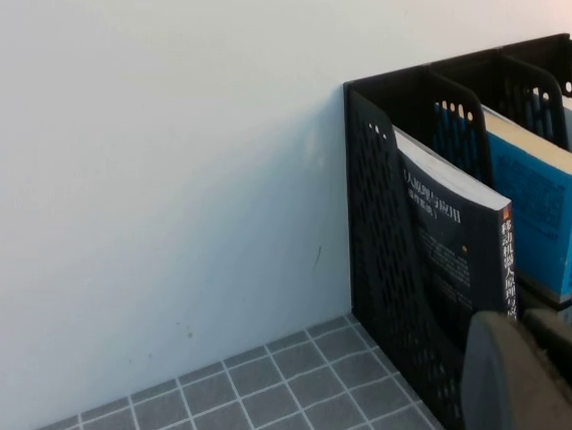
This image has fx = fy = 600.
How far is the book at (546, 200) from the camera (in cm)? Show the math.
Actual size ≈ 13.5 cm
Edges: (539, 137), (560, 303)
Size in pixels = sqrt((560 - 539)^2 + (303 - 137)^2) = 167 px
Distance = focal length * actual size / size in pixels = 600 * 13.5 / 167 = 48.5 cm
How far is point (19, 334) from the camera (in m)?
0.560
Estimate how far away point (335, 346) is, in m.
0.679
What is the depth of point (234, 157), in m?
0.568
